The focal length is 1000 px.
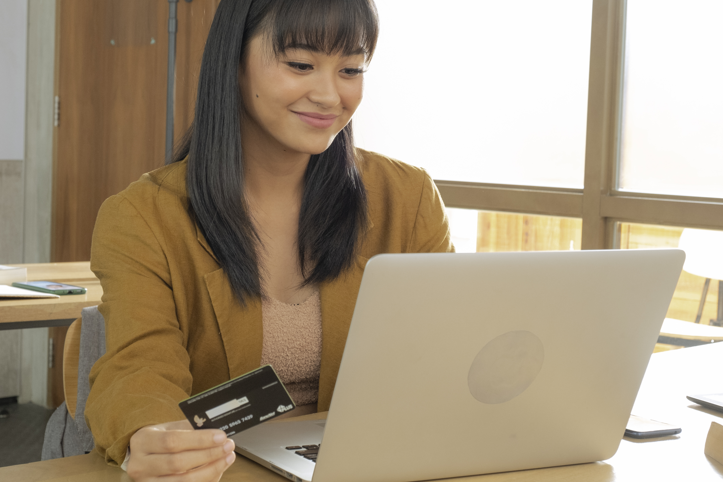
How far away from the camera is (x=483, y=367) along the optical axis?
3.31ft

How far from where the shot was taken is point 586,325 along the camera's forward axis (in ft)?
3.44

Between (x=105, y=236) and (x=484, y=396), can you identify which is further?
(x=105, y=236)

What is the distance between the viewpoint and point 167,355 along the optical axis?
125cm

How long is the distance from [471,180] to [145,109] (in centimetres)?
138

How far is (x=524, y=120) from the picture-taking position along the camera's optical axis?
2878 millimetres

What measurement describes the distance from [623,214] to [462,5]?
815 millimetres

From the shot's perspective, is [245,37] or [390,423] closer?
[390,423]

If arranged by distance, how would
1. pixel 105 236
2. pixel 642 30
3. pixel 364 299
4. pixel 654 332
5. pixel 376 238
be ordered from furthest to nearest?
pixel 642 30 → pixel 376 238 → pixel 105 236 → pixel 654 332 → pixel 364 299

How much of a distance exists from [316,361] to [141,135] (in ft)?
8.02

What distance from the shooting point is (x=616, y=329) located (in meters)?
1.08

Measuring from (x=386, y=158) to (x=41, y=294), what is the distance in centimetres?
107

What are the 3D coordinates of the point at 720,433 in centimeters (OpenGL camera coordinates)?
(42, -23, -121)

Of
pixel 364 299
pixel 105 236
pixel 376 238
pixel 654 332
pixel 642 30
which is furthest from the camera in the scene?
pixel 642 30

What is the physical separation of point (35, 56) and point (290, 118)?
307 centimetres

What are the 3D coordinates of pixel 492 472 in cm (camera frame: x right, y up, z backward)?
(14, -25, -111)

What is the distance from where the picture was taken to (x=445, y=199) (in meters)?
3.02

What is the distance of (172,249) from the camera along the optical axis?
137 cm

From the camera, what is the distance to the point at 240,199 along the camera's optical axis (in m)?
1.44

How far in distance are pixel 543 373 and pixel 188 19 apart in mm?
2747

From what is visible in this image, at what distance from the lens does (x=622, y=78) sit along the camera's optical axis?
2680mm

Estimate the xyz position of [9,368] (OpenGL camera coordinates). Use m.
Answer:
(-1.50, -0.55, -4.18)

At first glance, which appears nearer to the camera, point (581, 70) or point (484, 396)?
point (484, 396)
